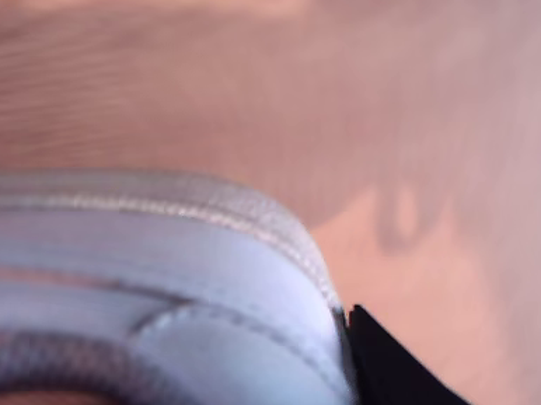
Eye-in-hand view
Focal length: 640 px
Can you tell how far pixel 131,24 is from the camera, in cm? 23.3cm
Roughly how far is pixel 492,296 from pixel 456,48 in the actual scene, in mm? 110mm
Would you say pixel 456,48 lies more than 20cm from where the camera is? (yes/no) yes
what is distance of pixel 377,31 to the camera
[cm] 25.1cm
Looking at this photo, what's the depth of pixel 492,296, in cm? 27.9cm
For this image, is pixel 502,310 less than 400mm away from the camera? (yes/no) yes
